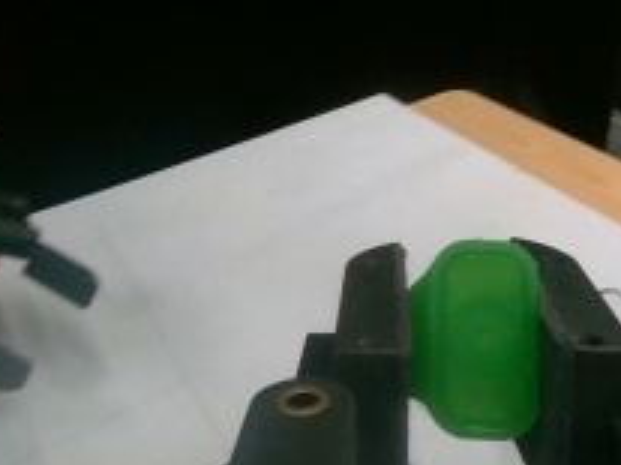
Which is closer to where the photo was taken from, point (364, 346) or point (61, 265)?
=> point (364, 346)
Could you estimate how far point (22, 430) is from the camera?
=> 36.2 cm
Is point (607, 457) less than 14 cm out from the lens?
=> yes
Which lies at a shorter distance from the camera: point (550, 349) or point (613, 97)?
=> point (550, 349)
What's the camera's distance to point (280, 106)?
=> 109.4 cm
